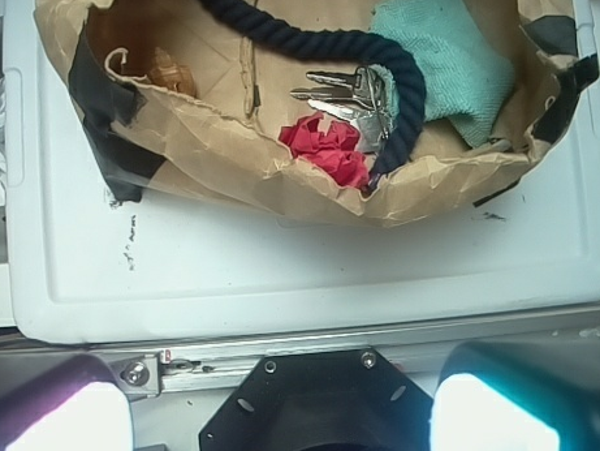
Depth to the keys at (354, 95), please. Use a full sentence.
Measured from the camera, the keys at (354, 95) are 28.7 cm away.
How far does point (431, 136) lie from the point of view of this shot? Use a full sentence.
Point (431, 136) lies at roughly 28.1 cm from the camera.
How far away does point (432, 38) sit from the point where this was shot? Use a full sentence.
Point (432, 38) appears at a camera distance of 27.6 cm.
Not the pixel distance, the real one: how far is point (381, 20) from the keys at (354, 95)? Use a full sentence.
The distance from point (381, 20) to the keys at (354, 95) is 5.4 cm.
Point (501, 107) is further than point (300, 197) by how much? Use a full sentence.
Subtracting the depth of point (300, 197) from that of point (501, 107) gives 10.9 cm.
Give the depth of point (381, 20) relative to the camera. Use a full sentence.
Measured from the camera, point (381, 20) is 28.7 cm away.
Where along the depth axis is point (3, 34), counting from the camera? Use a full sentence.
The camera's distance to point (3, 34) comes out to 28.2 cm.
distance camera point (555, 282)
Use a full sentence.
The depth of point (555, 282) is 29.0 cm.
